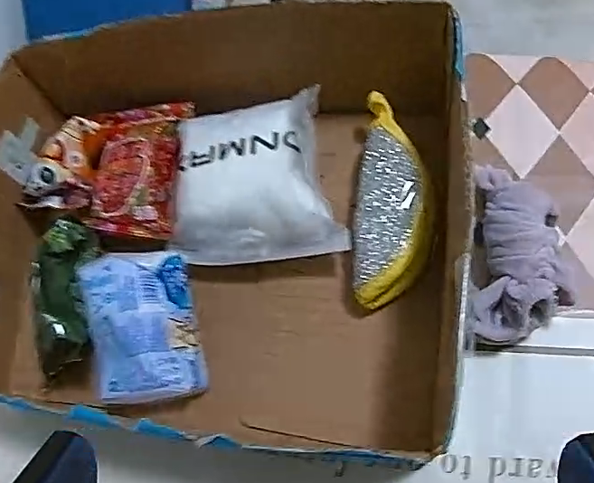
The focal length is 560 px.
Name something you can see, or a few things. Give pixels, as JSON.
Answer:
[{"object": "cardboard box", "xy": [231, 429]}]

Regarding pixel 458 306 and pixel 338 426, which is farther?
pixel 338 426

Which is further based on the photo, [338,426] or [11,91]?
[11,91]

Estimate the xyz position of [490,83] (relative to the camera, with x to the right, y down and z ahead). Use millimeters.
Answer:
(144, -120, 390)

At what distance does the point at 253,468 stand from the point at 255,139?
0.20 meters

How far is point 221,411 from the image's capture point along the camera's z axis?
33.6cm

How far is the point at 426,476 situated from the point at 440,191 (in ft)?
0.59

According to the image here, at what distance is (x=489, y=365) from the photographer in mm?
320

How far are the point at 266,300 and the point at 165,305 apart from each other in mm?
65

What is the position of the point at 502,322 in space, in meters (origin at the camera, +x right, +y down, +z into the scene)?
(0.120, 0.047, 0.308)

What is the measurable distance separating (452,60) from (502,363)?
181 millimetres

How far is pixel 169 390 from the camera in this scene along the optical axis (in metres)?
0.31

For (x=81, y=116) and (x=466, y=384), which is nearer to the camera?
(x=466, y=384)

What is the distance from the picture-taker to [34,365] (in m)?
0.38

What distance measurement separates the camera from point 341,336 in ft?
1.11

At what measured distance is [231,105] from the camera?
406mm

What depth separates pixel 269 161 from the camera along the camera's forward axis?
1.089ft

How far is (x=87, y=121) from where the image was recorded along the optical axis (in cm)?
38.8
